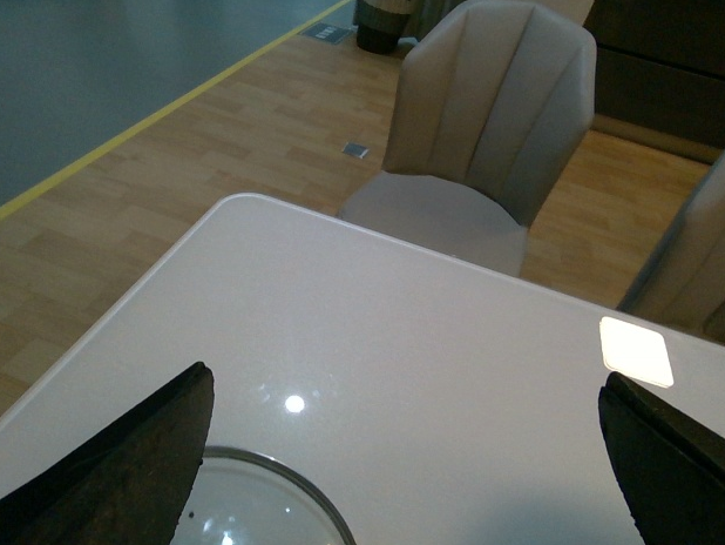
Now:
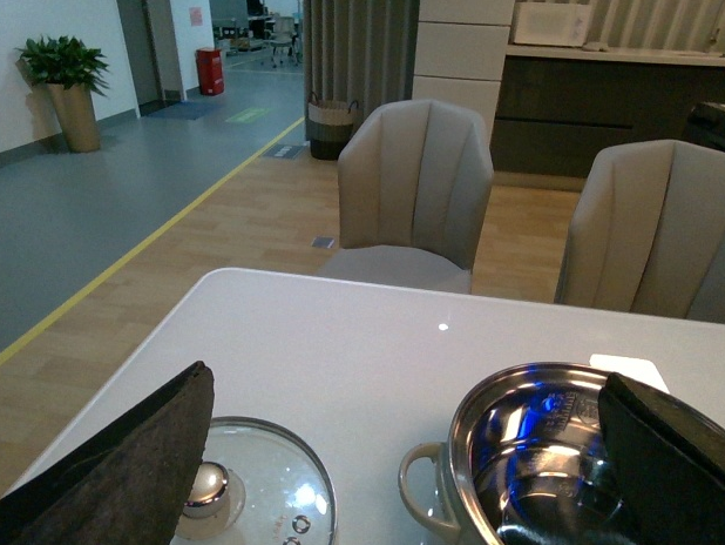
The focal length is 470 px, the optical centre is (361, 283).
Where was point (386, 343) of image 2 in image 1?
[451, 348]
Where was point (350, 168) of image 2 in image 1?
[415, 74]
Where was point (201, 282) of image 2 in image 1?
[216, 208]
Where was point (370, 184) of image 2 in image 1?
[433, 101]
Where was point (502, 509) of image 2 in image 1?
out of view
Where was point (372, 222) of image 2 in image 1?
[425, 147]
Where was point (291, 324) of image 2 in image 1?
[328, 296]
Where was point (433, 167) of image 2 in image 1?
[515, 94]
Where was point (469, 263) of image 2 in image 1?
[530, 220]
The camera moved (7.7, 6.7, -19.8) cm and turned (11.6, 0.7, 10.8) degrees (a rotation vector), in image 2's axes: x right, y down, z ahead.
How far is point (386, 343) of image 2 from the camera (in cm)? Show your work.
In image 1: (451, 348)
Lens distortion: small
Without the rotation = (451, 348) rotated by (-11.6, -0.7, -10.8) degrees = (469, 430)
Shift in y = 430 - 343 = 87 px
Pixels from centre = 430 - 283 = 147 px
Depth = (focal length * move down - pixels from centre * move ahead) / shift = (470 * 6.7 - 147 * (-19.8)) / 87 = (3149 - (-2910.6)) / 87 = 6059.6 / 87 = 69.7 cm
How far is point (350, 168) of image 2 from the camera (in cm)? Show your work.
In image 1: (415, 74)
Lens distortion: small
Without the rotation = (415, 74) rotated by (-11.6, -0.7, -10.8) degrees = (377, 174)
Shift in x = 377 - 350 = 27 px
Pixels from centre = 377 - 361 = 16 px
Depth = (focal length * move right - pixels from centre * move ahead) / shift = (470 * 7.7 - 16 * (-19.8)) / 27 = (3619 - (-316.8)) / 27 = 3935.8 / 27 = 145.8 cm
